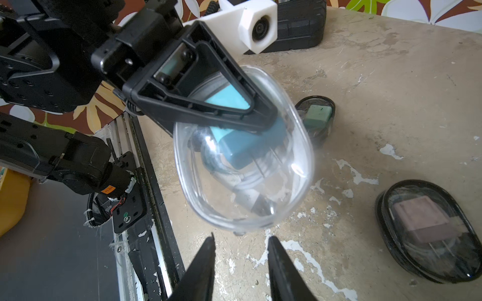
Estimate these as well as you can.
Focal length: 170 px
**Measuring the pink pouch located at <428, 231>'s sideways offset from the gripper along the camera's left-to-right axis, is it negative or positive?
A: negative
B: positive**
B

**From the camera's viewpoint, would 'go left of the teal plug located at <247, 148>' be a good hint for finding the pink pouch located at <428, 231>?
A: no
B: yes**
A

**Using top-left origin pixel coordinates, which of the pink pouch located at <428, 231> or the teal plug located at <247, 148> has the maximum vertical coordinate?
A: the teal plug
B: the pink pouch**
B

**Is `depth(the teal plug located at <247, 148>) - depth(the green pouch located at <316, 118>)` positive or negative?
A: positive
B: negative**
B

